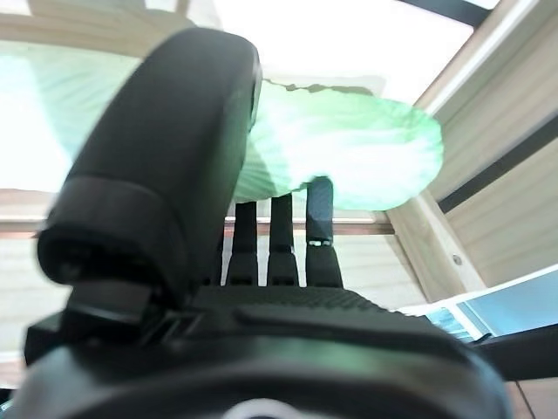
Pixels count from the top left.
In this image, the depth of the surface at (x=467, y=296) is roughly nineteen centimetres.
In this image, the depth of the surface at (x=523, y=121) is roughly sixteen centimetres.
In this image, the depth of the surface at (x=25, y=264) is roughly fifteen centimetres.
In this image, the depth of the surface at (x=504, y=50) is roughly sixteen centimetres.
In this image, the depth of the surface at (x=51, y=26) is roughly thirteen centimetres.
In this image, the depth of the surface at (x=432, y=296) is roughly twenty centimetres.
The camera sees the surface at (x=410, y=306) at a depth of twenty centimetres.
